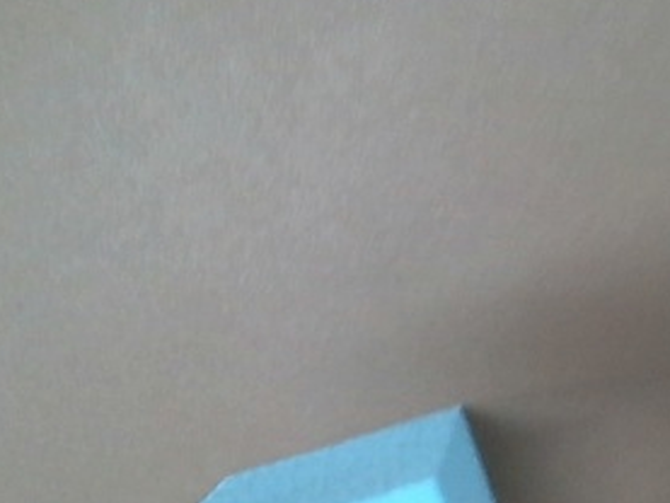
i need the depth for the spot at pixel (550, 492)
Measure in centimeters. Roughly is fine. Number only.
21
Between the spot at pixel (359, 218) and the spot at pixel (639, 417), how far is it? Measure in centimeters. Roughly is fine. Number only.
8
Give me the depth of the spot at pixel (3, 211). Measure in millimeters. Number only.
233
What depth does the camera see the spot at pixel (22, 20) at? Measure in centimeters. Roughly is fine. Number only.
23
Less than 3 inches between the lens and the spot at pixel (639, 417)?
no
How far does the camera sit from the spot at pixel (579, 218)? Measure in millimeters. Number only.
204
